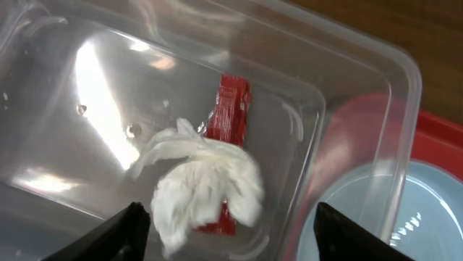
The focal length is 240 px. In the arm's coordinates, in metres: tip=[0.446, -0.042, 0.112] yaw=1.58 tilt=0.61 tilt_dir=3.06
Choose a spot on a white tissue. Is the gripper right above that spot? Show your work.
White tissue: pixel (218, 176)
Spot straight below the gripper: (223, 190)
Error right in the picture ≈ -0.004 m
Error up in the picture ≈ 0.011 m
Picture right, in the arm's axes = (cos(yaw), sin(yaw)) = (cos(1.58), sin(1.58)) = (-0.009, 1.000)
Picture up, in the arm's axes = (-sin(yaw), cos(yaw)) = (-1.000, -0.009)
Move = error right * picture right + error up * picture up = -0.004 * (-0.009, 1.000) + 0.011 * (-1.000, -0.009) = (-0.011, -0.004) m
Target = tip + move = (0.446, -0.042) + (-0.011, -0.004) = (0.435, -0.046) m
Length of the move = sqrt((-0.011)^2 + (-0.004)^2) = 0.012 m
Lined up (within 0.02 m)? 0.012 < 0.02, so yes
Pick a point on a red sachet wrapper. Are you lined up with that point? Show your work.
Red sachet wrapper: pixel (226, 130)
Spot straight below the gripper: (223, 190)
Error right in the picture ≈ 0.001 m
Error up in the picture ≈ 0.049 m
Picture right, in the arm's axes = (cos(yaw), sin(yaw)) = (cos(1.58), sin(1.58)) = (-0.009, 1.000)
Picture up, in the arm's axes = (-sin(yaw), cos(yaw)) = (-1.000, -0.009)
Move = error right * picture right + error up * picture up = 0.001 * (-0.009, 1.000) + 0.049 * (-1.000, -0.009) = (-0.049, 0.001) m
Target = tip + move = (0.446, -0.042) + (-0.049, 0.001) = (0.397, -0.041) m
Length of the move = sqrt((-0.049)^2 + 0.001^2) = 0.049 m
Lined up (within 0.02 m)? 0.049 >= 0.02, so no
